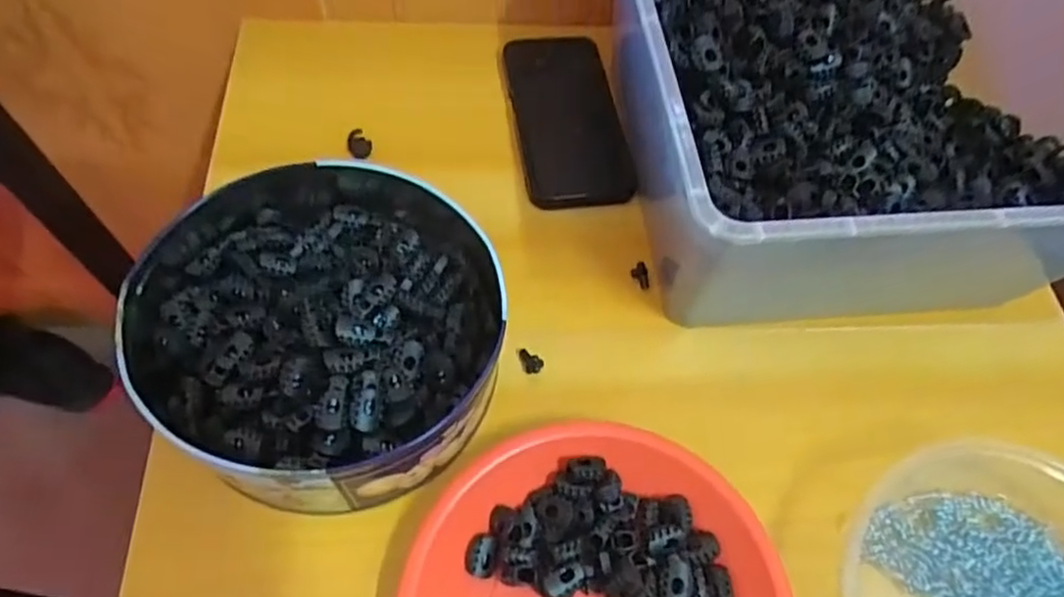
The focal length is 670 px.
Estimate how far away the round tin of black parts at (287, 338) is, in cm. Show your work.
Opposite edges: (113, 338), (504, 336)
Actual size across the view ≈ 22.7 cm
Apparent size = √((504 - 113)² + (338 - 336)²) = 391 px
Depth = focal length · actual size / apparent size = 670 · 22.7 / 391 = 38.9 cm
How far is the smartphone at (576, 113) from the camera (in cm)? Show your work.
Opposite edges: (547, 38), (585, 207)
Actual size across the view ≈ 13.4 cm
Apparent size = √((585 - 547)² + (207 - 38)²) = 173 px
Depth = focal length · actual size / apparent size = 670 · 13.4 / 173 = 51.9 cm
